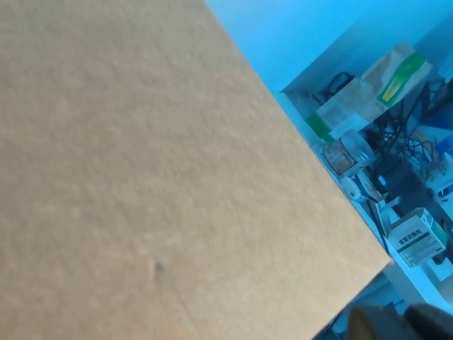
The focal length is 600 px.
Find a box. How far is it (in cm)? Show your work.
Pixel: (416, 235)
Edge pixels: (403, 216), (431, 257)
Size in the image = √((431 - 403)² + (257 - 216)²) = 50 px
True size ≈ 8.9 cm
Depth = focal length · true size / size in the image = 600 · 8.9 / 50 = 106.8 cm
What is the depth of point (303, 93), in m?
1.28
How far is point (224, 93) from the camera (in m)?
0.18
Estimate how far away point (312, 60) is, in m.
1.10
